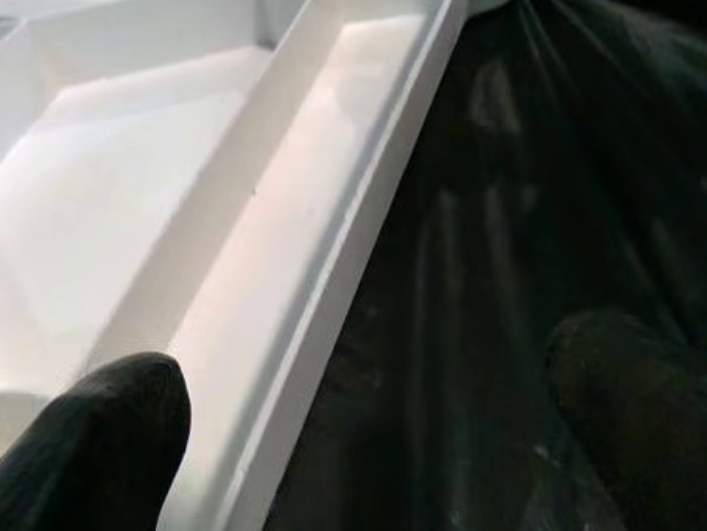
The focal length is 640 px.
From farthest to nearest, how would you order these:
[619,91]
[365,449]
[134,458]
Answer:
[619,91] → [365,449] → [134,458]

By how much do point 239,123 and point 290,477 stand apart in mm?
105

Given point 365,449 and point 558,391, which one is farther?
point 365,449

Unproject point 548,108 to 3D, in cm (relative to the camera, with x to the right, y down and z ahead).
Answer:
(7.3, -5.9, 25.1)

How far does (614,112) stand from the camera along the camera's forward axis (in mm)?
249

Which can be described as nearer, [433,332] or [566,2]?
[433,332]

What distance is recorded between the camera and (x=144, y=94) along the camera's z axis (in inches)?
9.77

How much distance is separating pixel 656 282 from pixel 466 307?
5.9cm

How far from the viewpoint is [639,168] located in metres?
0.230

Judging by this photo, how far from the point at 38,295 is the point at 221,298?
63 mm

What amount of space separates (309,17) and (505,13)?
0.328 ft

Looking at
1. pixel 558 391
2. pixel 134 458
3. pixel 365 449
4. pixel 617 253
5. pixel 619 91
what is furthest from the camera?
pixel 619 91

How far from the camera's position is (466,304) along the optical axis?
0.192 m

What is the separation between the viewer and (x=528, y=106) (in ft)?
0.825

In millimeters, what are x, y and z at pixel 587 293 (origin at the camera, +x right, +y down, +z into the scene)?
(70, 9, 196)

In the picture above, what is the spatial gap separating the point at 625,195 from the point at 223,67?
0.514 ft

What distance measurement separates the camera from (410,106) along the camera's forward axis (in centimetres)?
20.2

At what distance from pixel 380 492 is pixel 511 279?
80 millimetres

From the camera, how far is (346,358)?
0.178 meters

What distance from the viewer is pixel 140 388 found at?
0.268ft

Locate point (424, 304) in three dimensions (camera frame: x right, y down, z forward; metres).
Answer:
(0.021, 0.012, 0.192)

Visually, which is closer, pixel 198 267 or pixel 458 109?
pixel 198 267

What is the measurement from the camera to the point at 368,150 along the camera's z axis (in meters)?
0.214
